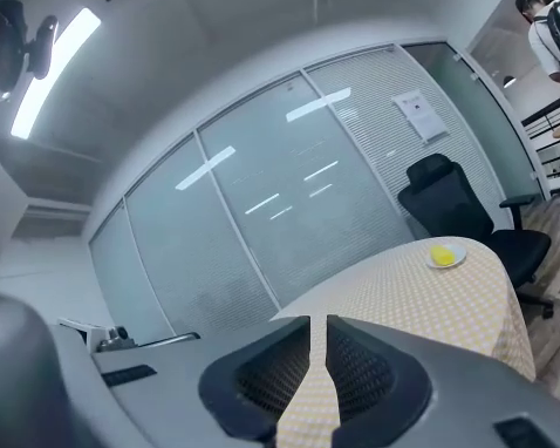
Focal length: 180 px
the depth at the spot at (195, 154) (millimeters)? Approximately 1424 mm.
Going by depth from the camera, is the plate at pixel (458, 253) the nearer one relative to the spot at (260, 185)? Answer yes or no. yes
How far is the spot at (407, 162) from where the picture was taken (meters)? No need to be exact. I'd say 1.03 m.
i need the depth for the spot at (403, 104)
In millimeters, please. I'd say 1042 mm.
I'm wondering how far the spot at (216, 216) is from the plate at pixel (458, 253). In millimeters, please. The distance is about 1394 mm.
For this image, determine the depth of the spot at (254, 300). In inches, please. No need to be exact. Somewhere near 48 in.
